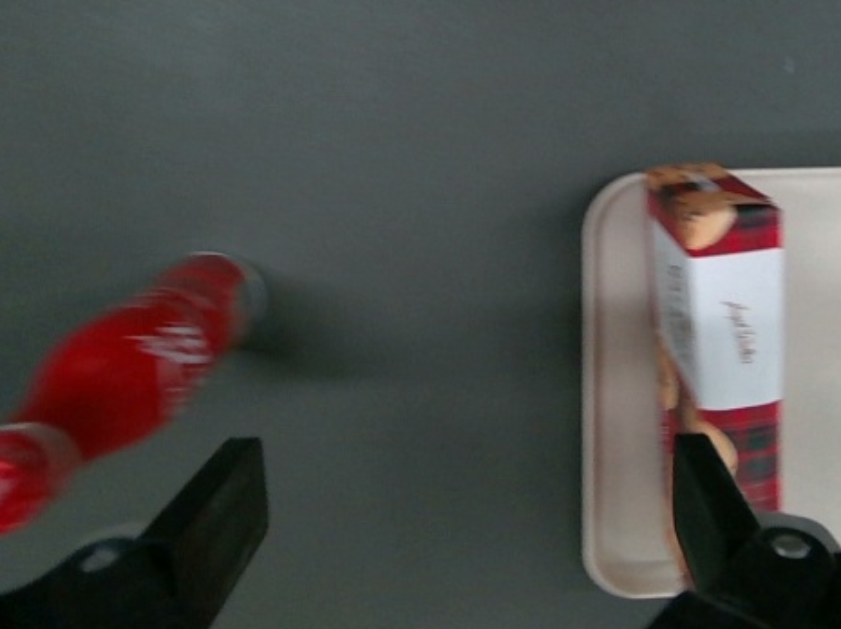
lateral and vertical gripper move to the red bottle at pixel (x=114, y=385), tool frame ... Left 13.8 cm, down 2.9 cm.
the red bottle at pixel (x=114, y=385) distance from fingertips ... 17.1 cm.
